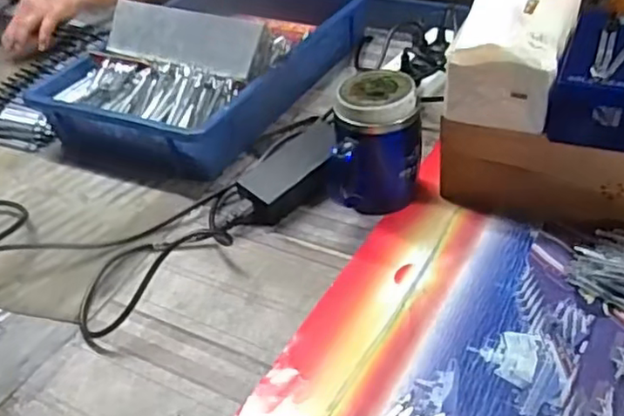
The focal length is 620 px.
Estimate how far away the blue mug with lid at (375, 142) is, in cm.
63.9
